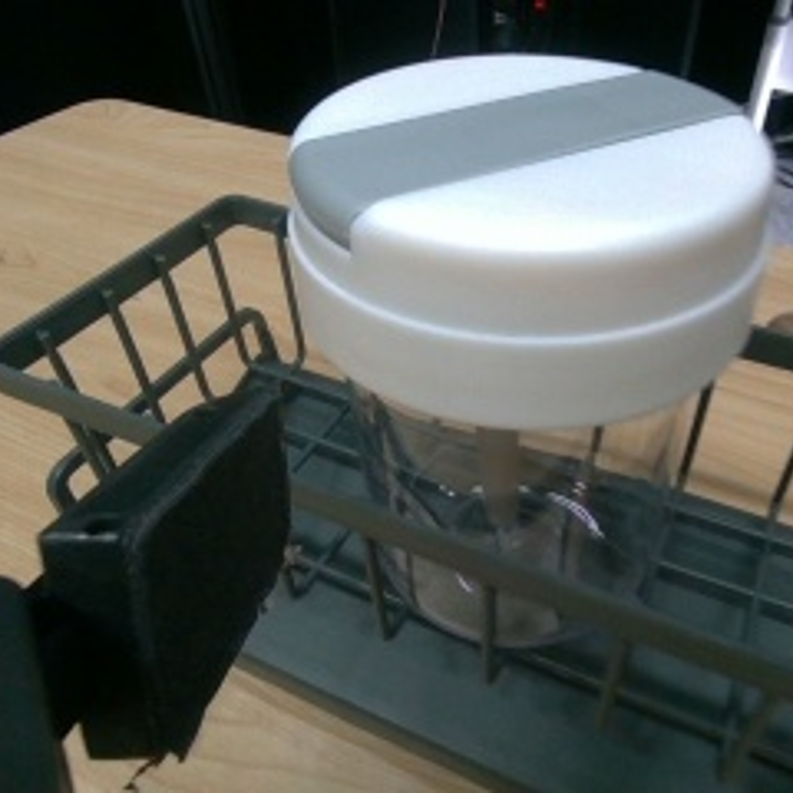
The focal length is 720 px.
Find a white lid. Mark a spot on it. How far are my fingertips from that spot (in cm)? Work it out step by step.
Where the fingertips would meet: pixel (557, 437), depth ≈ 11.2 cm
White lid: pixel (533, 189), depth ≈ 10.2 cm
Ahead = object depth - fingertip depth = 10.2 - 11.2 = -1.0 cm
Right of the fingertips ≈ -0.4 cm
Down from the fingertips ≈ -3.6 cm
Total distance = sqrt(ahead^2 + right^2 + down^2) = sqrt((-1.0)^2 + (-0.4)^2 + (-3.6)^2) = 3.8 cm
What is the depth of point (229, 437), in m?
0.077
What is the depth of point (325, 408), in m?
0.257
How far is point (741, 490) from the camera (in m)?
0.272
